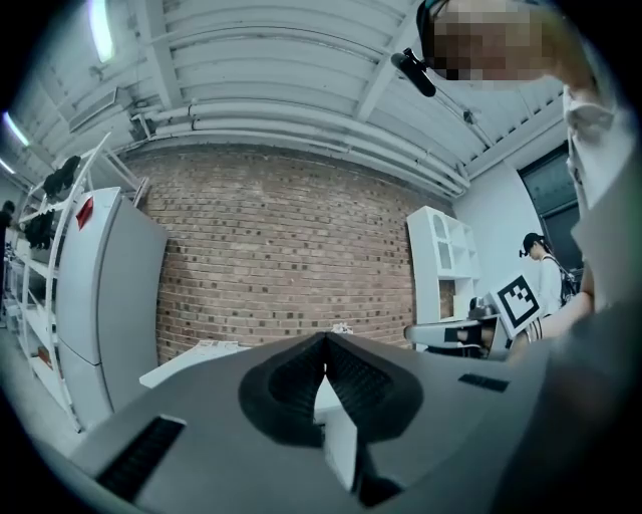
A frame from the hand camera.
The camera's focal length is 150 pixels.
real distance the point at [211, 297] to the point at [405, 306]	5 ft
the point at [308, 251] to the point at [262, 178] straight line	3 ft
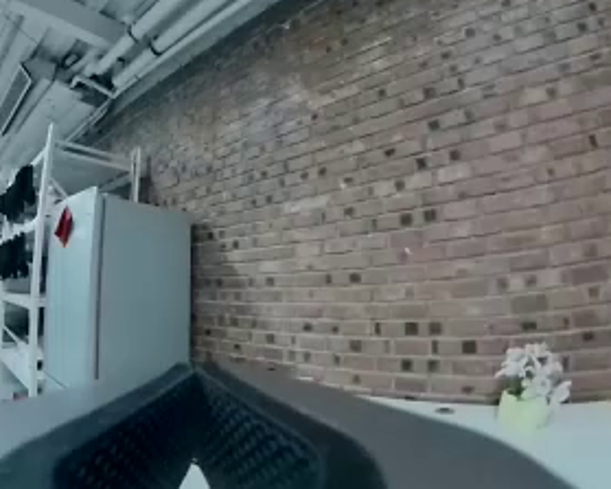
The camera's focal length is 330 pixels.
real distance the point at [171, 1] to the point at [491, 139]	5 ft
the point at [362, 226] to the point at [128, 338] straight line	3 ft
